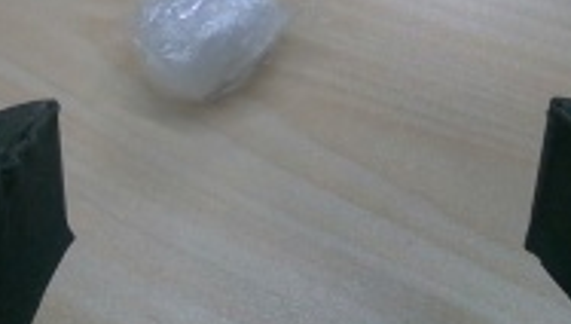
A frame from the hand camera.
Q1. I need to know: is the point at (566,132) over 20 centimetres from the camera?
A: No
B: Yes
A1. A

Q2. I want the one farther from the camera, the point at (438,264) or the point at (285,44).
A: the point at (438,264)
B: the point at (285,44)
A2. B

Q3. Estimate how far from the lens the point at (221,181) is.
A: 7.1 centimetres
B: 14.8 centimetres
A3. B

Q4. Distance from the point at (267,276) to the point at (282,184)?
A: 2.1 centimetres
B: 0.4 centimetres
C: 1.0 centimetres
A4. A

